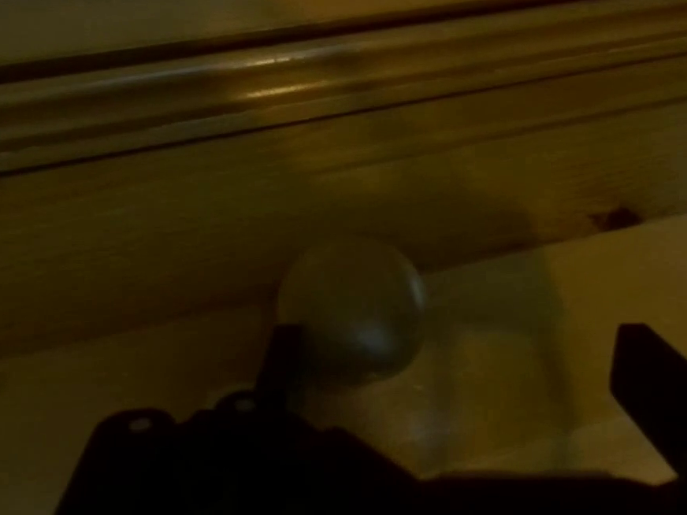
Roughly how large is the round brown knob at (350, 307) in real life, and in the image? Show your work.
True size ~ 4.4 cm
Endpoints: (342, 385), (359, 238)
Size in pixels = sqrt((359 - 342)**2 + (385 - 238)**2) = 148 px
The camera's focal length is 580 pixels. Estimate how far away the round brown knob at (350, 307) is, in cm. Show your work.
Depth = focal length * true size / size in pixels = 580 * 4.4 / 148 = 17.2 cm
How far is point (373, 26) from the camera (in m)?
0.221
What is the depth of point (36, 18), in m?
0.194
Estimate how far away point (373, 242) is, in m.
0.177
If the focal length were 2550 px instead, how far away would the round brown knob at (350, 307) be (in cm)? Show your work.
Depth = focal length * true size / size in pixels = 2550 * 4.4 / 148 = 75.8 cm
